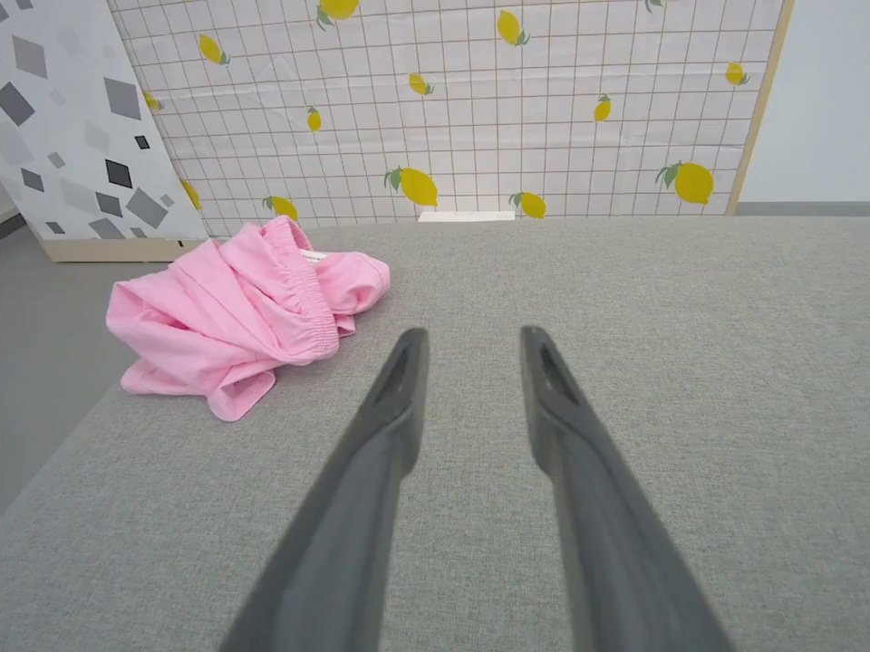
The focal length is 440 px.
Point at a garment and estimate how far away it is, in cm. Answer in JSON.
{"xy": [240, 313], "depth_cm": 29.8}
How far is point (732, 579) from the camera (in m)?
0.19
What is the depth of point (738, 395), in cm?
26.5
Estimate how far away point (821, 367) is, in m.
0.28
